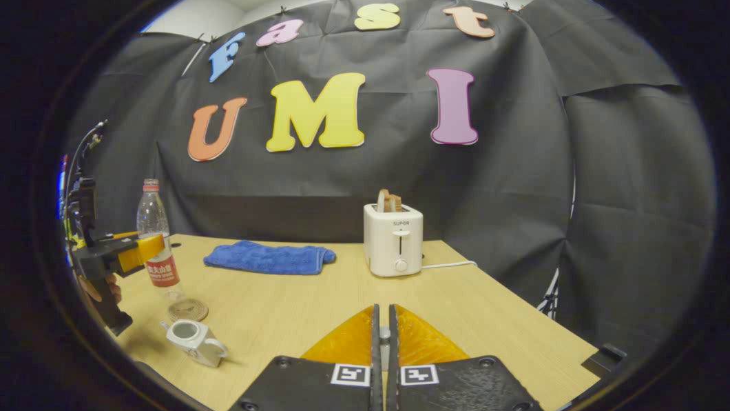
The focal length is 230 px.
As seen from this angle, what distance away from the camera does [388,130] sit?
2.253 ft

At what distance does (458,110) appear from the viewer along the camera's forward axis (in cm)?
62.6

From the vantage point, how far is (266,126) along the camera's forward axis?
0.759 metres

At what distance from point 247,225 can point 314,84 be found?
0.650 m

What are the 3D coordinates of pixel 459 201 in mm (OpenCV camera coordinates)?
(310, -22, 708)

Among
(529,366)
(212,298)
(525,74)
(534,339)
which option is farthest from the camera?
(525,74)

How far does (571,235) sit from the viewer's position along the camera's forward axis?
51.8 cm

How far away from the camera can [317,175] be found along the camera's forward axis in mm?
747

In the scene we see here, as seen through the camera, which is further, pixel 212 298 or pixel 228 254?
pixel 228 254

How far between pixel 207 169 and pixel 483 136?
41.44 inches

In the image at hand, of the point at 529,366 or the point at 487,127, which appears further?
the point at 487,127

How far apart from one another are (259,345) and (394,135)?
697 mm

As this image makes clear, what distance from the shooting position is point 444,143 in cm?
65.9

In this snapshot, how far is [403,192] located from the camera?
0.721 metres

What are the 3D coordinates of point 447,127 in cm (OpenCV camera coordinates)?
(25.3, -28.3, 64.2)

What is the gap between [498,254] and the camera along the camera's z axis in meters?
0.651

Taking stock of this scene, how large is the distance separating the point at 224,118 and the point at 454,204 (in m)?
0.987

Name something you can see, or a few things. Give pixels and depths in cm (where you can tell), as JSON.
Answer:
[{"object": "coaster", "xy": [186, 309]}, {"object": "wooden table", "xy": [303, 313], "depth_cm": 35.4}, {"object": "white toaster", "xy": [394, 248], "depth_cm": 48.8}, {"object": "small white teapot", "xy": [192, 341]}, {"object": "bottle", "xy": [154, 229]}, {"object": "blue cloth", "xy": [268, 258], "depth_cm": 58.5}]
